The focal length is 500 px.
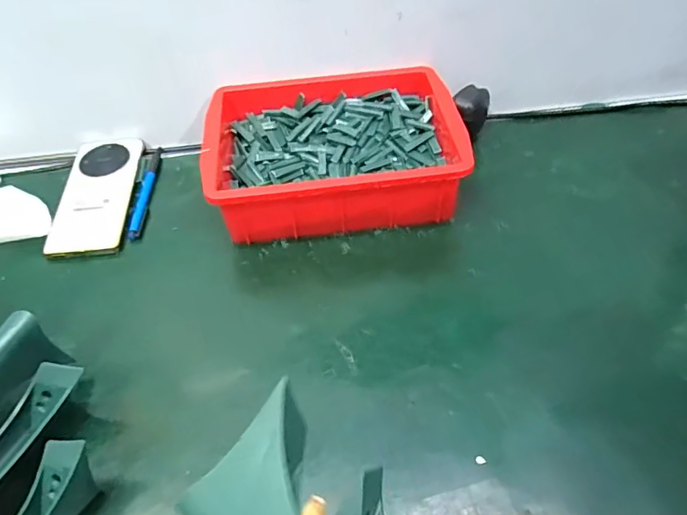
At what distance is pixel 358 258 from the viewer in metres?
0.47

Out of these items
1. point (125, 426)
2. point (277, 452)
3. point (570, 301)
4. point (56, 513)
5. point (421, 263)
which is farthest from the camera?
point (421, 263)

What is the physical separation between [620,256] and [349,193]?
0.25 metres

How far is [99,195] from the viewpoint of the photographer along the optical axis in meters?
0.53

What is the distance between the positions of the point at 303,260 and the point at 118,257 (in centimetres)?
18.5

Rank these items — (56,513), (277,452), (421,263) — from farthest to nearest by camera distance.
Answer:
(421,263) → (56,513) → (277,452)

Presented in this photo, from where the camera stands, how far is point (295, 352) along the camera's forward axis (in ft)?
1.36

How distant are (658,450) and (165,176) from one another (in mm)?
519

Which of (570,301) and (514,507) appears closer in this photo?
(514,507)

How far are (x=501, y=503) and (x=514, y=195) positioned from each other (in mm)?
299

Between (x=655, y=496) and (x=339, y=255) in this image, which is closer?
(x=655, y=496)

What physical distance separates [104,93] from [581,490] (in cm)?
72.3

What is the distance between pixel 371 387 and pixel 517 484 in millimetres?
120

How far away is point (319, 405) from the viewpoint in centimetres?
38.2

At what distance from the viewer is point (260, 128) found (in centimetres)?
55.2

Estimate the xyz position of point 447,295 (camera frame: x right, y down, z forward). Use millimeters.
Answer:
(92, 34, 444)

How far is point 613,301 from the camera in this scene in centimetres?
42.8

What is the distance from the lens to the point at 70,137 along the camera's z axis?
2.236 feet

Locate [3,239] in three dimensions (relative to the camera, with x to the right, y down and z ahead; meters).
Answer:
(-0.338, -0.018, 0.491)

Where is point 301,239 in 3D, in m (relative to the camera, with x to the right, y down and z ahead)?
(-0.042, -0.018, 0.495)

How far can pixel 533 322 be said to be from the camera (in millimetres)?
415

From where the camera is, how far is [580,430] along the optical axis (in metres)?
0.36
